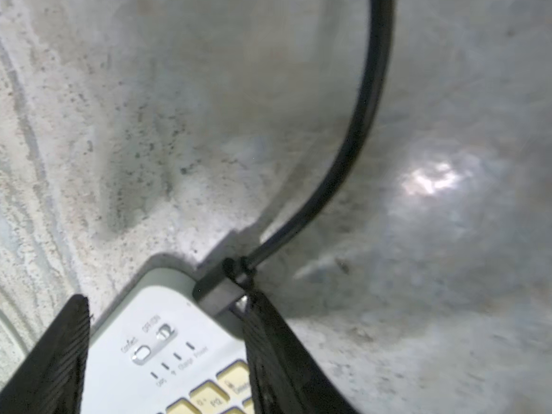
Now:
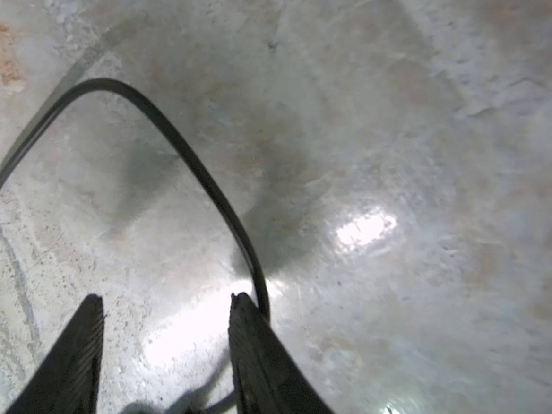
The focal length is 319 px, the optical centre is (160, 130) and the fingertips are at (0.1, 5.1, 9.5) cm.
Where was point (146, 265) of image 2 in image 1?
[180, 50]
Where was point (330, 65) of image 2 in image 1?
out of view
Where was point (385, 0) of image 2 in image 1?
out of view
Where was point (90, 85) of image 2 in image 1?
out of view
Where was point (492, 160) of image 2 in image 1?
out of view
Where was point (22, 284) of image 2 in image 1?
[22, 104]
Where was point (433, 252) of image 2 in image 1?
out of view
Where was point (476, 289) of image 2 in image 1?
out of view
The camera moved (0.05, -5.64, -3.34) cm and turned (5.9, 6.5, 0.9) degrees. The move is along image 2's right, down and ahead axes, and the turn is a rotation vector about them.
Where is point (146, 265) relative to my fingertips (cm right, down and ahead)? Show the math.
Match in image 1: (180, 50)
Lens distortion: small
With the camera's turn undone = (180, 50) rotated by (-5.9, -6.5, -0.9) degrees = (143, 84)
Disparity in y = 84 - 265 = -181 px
Pixels from centre = 84 - 130 = -46 px
Depth = (focal length × move down - pixels from centre × move ahead) / disparity = (319 × (-5.64) - (-46) × (-3.34)) / (-181) = (-1799.16 - 153.64) / (-181) = -1952.8 / (-181) = 10.8 cm
Right of the camera ≈ -0.5 cm
Down from the camera ≈ 4.3 cm
Offset = (right, down, depth) - fingertips = (-0.5, 4.3, 10.8) - (0.1, 5.1, 9.5) = (-0.6, -0.8, 1.3) cm
If I closed now, would that point be between the fingertips? maybe
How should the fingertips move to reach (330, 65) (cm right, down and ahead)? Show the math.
Match in image 1: out of view, so can't triangulate
Depth ≈ 8.7 cm
Right of the camera ≈ 4.6 cm
Down from the camera ≈ -1.6 cm
Offset = (right, down, depth) - fingertips = (4.6, -1.6, 8.7) - (0.1, 5.1, 9.5) = (4.5, -6.7, -0.8) cm
If I closed now, would that point be between the fingertips? no
